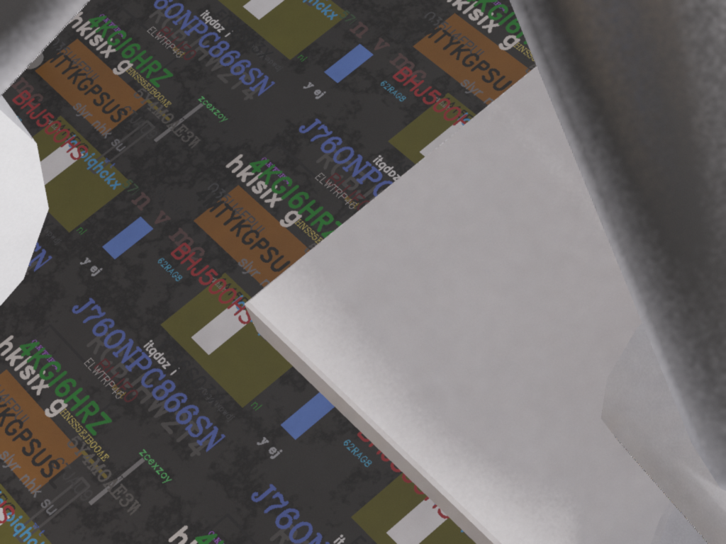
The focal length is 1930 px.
Operator: How far into the scene is the spot at <286, 282>, counting from the camera? Tell me briefly.
Robot: That's 0.913 m.
Operator: How far into the scene is the spot at <237, 272>, counting from the camera? Tell me briefly.
Robot: That's 2.023 m.
Operator: How far into the scene is the spot at <671, 492>, counting from the camera? Tell me briefly.
Robot: That's 0.657 m.
Operator: How far into the scene is the spot at <484, 30>, counting from the camera? Tell me briefly.
Robot: That's 2.137 m.
